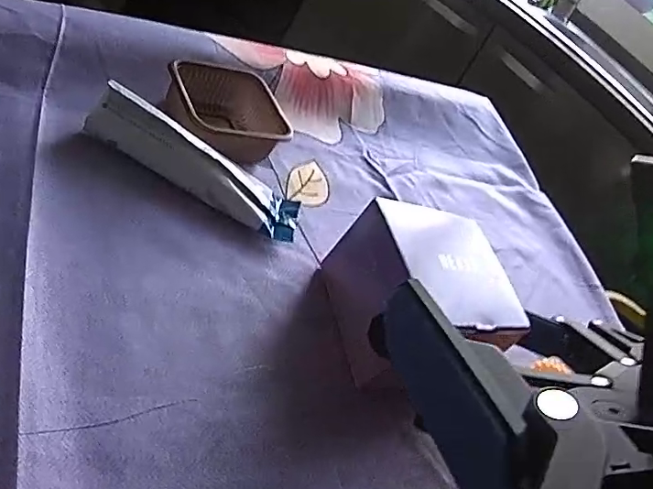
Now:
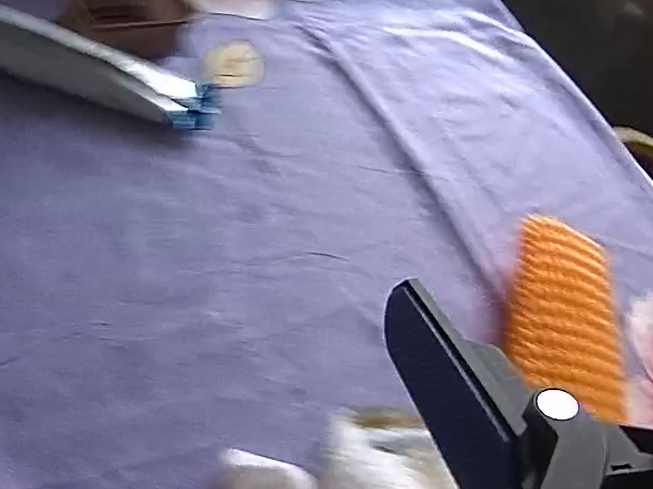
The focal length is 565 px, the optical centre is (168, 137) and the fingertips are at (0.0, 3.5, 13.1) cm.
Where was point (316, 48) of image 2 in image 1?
[373, 180]
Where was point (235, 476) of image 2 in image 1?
out of view
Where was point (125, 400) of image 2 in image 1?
[211, 470]
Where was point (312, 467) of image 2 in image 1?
out of view
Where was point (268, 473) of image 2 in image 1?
out of view
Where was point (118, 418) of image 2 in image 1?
[205, 485]
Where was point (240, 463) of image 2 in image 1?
out of view
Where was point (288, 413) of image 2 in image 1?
out of view
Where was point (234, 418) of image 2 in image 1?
out of view
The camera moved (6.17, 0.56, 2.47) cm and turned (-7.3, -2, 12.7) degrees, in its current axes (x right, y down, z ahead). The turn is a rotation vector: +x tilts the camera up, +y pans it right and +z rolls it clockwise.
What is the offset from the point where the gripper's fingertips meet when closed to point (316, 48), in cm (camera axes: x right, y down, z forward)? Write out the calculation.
Same point in image 1: (373, 180)
Lens distortion: too large to triangulate
Estimated depth ≈ 34.5 cm
Right of the camera ≈ 9.3 cm
Down from the camera ≈ -5.6 cm
From the fingertips = (right, down, depth) − fingertips = (9.3, -5.6, 34.5) − (0.0, 3.5, 13.1) = (9.3, -9.1, 21.4) cm
Between the fingers? no
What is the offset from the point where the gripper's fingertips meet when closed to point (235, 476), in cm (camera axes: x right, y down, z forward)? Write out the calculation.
Same point in image 1: out of view, so can't triangulate
Estimated depth ≈ 14.9 cm
Right of the camera ≈ 2.1 cm
Down from the camera ≈ 10.4 cm
From the fingertips = (right, down, depth) − fingertips = (2.1, 10.4, 14.9) − (0.0, 3.5, 13.1) = (2.1, 6.9, 1.8) cm
Between the fingers? no
